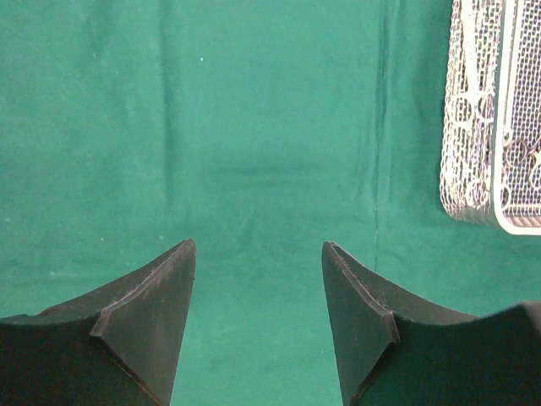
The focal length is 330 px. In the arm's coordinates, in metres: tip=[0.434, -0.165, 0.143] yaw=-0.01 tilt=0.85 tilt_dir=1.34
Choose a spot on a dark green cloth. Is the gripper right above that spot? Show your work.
Dark green cloth: pixel (258, 130)
Where the gripper would land: (228, 223)
Offset right in the image: about 0.024 m
Offset up in the image: about 0.074 m
Image right, in the arm's axes = (cos(yaw), sin(yaw)) = (cos(-0.01), sin(-0.01)) = (1.000, -0.010)
Image up, in the arm's axes = (-sin(yaw), cos(yaw)) = (0.010, 1.000)
Move = offset right * image right + offset up * image up = 0.024 * (1.000, -0.010) + 0.074 * (0.010, 1.000) = (0.025, 0.074) m
Target = tip + move = (0.434, -0.165) + (0.025, 0.074) = (0.459, -0.091) m
Distance to move = sqrt(0.025^2 + 0.074^2) = 0.078 m
Lined up (within 0.02 m)? 0.078 >= 0.02, so no
